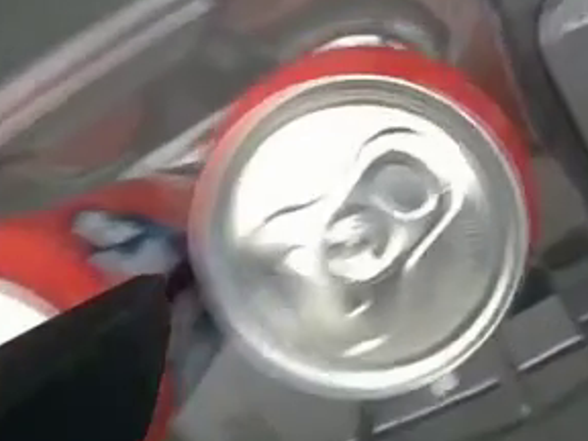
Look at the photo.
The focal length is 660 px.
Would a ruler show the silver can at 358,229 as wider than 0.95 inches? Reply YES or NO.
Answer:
YES
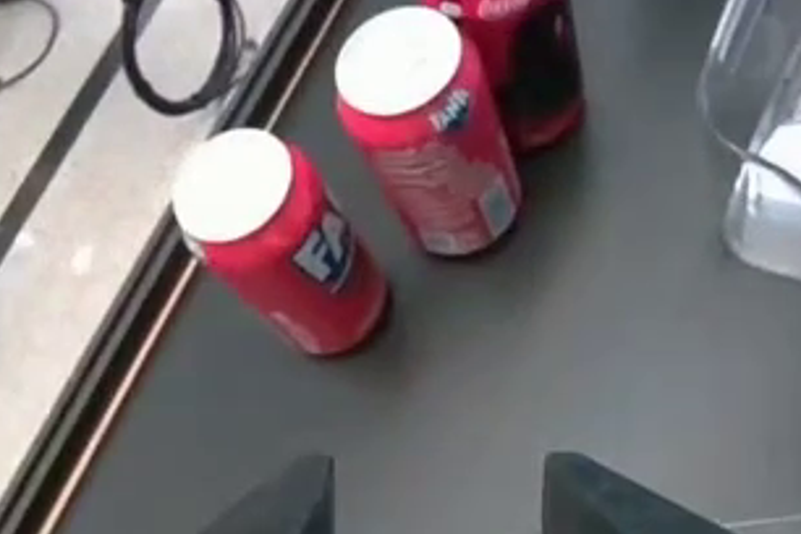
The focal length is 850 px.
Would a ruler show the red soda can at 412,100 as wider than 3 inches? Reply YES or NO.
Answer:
NO
